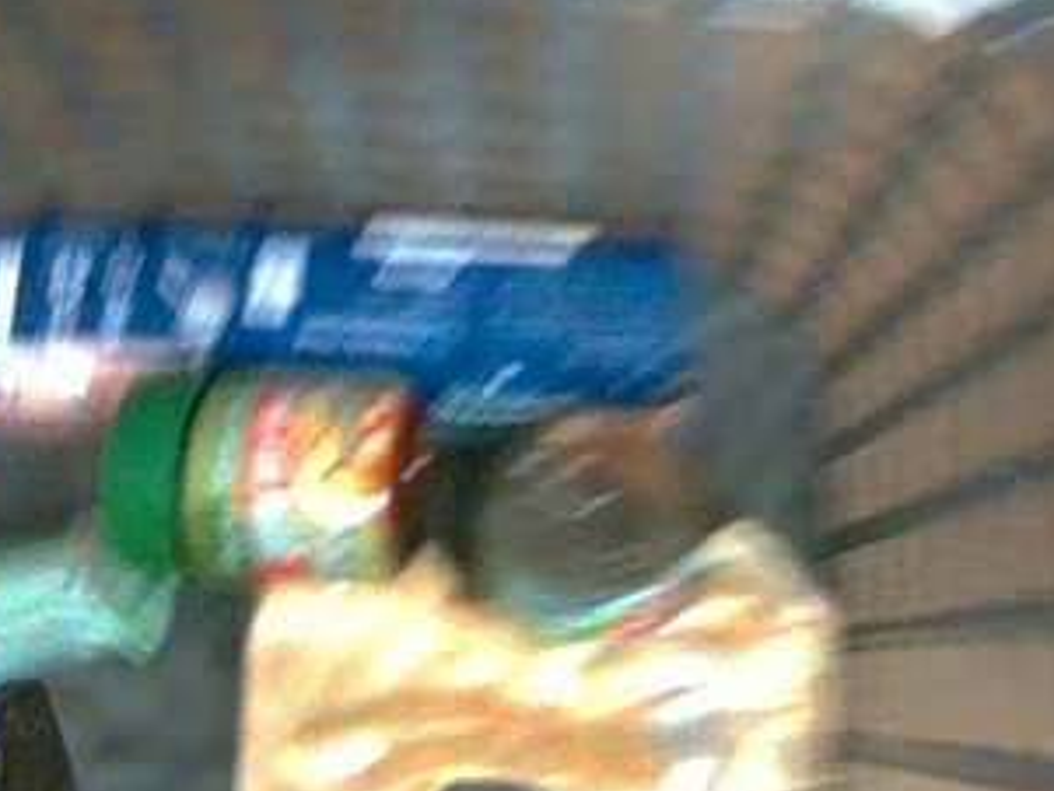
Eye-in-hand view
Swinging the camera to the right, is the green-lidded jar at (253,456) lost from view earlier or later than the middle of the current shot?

earlier

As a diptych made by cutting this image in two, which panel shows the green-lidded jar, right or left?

left

